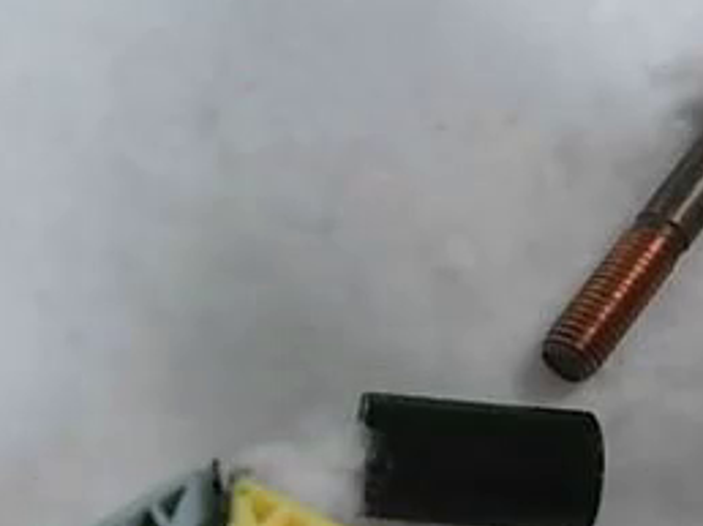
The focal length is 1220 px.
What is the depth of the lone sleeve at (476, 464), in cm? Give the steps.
Actual span: about 3.3 cm
Edge pixels: (365, 455), (604, 475)
Apparent span = sqrt((604 - 365)^2 + (475 - 455)^2) = 240 px
Distance = focal length * actual span / apparent span = 1220 * 3.3 / 240 = 16.8 cm
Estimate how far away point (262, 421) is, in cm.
18.5
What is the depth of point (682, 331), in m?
0.195
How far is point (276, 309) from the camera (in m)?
0.194
